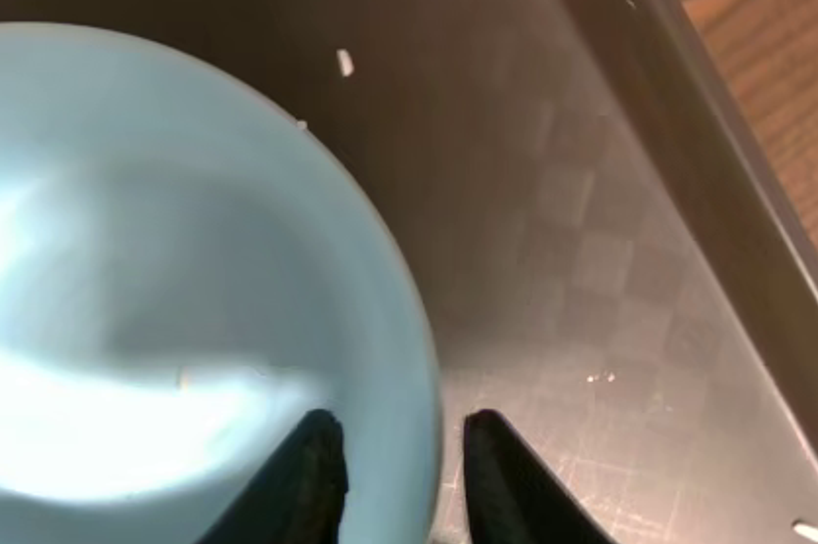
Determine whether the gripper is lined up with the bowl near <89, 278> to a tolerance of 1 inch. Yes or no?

no

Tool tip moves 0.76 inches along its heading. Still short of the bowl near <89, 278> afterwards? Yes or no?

yes

